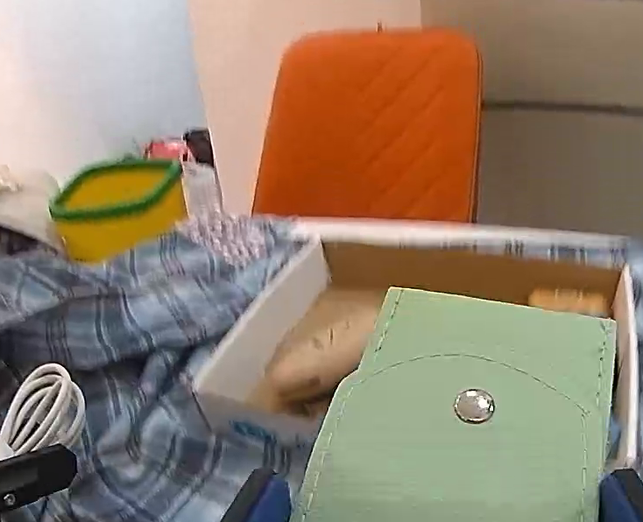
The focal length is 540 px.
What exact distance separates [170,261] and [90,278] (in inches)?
3.41

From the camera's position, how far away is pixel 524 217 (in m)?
1.125

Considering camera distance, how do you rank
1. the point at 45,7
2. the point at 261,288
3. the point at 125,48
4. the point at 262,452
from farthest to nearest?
the point at 125,48 → the point at 45,7 → the point at 261,288 → the point at 262,452

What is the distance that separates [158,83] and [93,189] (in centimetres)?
297.9

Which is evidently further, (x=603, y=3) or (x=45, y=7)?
(x=45, y=7)

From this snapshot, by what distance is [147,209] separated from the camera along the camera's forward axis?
49.4 centimetres

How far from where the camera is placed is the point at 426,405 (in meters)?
0.125

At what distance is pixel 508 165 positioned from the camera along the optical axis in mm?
1083

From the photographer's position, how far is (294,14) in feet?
5.308

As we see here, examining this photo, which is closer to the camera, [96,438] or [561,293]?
[96,438]

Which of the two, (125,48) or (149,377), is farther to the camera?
(125,48)

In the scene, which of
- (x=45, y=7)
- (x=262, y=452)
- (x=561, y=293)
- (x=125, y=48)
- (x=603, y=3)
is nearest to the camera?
(x=262, y=452)

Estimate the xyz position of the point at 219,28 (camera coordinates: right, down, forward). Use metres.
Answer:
(-0.385, -0.805, 1.733)

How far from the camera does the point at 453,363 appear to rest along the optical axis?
133mm

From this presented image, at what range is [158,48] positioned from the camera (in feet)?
10.375

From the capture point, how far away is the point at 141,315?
15.50 inches

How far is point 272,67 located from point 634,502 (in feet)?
5.945

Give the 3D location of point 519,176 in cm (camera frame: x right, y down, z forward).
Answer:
(41.4, -18.8, 108.4)

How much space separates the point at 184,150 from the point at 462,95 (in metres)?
2.496

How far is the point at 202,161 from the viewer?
291.0 centimetres

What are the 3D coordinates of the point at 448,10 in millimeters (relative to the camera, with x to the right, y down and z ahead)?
(224, -506, 974)

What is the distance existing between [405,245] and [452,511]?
31.2 cm

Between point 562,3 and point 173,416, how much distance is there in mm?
972
